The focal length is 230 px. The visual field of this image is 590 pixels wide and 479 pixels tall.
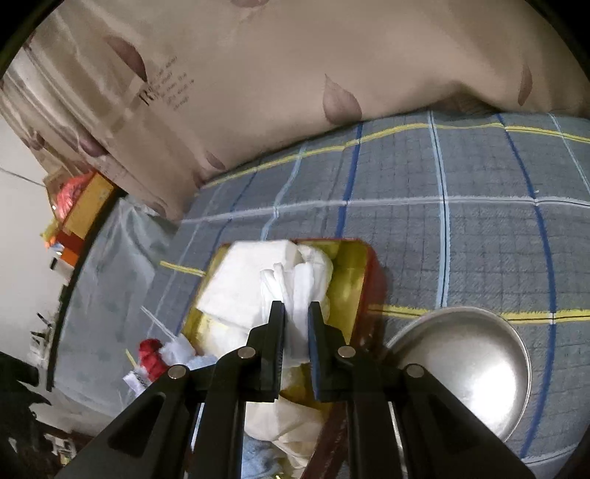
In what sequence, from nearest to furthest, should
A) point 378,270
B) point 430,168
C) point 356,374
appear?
point 356,374, point 378,270, point 430,168

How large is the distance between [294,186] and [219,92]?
190mm

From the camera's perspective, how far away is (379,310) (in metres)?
0.156

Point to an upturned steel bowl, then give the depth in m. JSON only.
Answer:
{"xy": [468, 365], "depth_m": 0.079}

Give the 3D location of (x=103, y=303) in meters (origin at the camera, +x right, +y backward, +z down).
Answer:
(-0.714, -0.614, 0.200)

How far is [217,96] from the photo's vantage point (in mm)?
275

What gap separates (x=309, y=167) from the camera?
1.028 ft

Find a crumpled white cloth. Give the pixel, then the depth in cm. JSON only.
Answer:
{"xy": [291, 284], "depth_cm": 12.4}

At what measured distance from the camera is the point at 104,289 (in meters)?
0.621

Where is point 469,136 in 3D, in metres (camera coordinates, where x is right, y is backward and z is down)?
(0.202, -0.178, -0.131)

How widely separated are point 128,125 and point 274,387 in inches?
22.82

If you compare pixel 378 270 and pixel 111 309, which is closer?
pixel 378 270

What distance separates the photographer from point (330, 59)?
208 millimetres

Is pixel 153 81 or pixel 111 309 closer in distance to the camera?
pixel 153 81

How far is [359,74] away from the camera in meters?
0.217

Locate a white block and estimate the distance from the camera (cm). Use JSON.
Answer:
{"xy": [243, 284], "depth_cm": 15.6}

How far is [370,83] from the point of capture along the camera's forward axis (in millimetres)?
221

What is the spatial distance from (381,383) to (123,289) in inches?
36.69

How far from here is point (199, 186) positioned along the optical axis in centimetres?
56.5

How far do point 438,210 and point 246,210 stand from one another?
0.884ft
